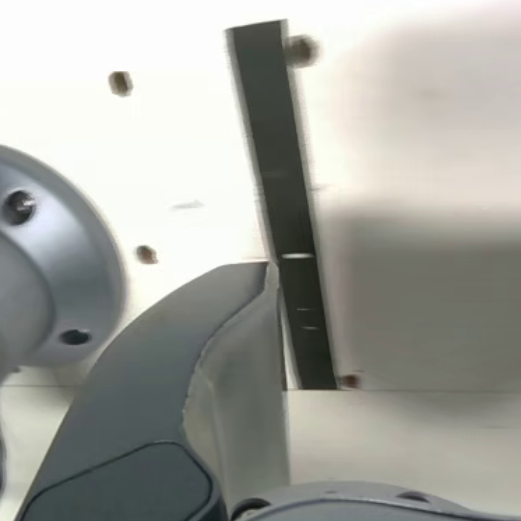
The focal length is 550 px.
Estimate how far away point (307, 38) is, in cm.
16.8
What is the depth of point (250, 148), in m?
0.192
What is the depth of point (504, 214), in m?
0.187
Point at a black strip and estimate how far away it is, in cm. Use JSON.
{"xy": [261, 71], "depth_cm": 17.7}
